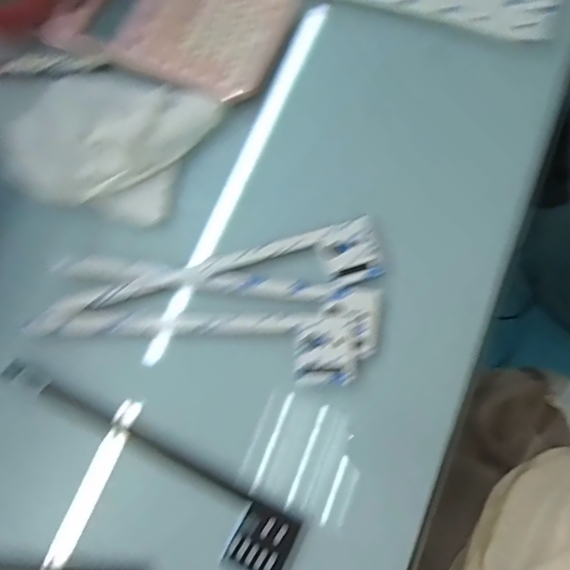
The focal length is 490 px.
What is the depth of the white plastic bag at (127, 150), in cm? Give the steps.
Opposite edges: (3, 166), (224, 109)
Physical size ≈ 17.0 cm
Apparent size = sqrt((224 - 3)^2 + (166 - 109)^2) = 228 px
Distance from the camera = focal length * physical size / apparent size = 490 * 17.0 / 228 = 36.5 cm
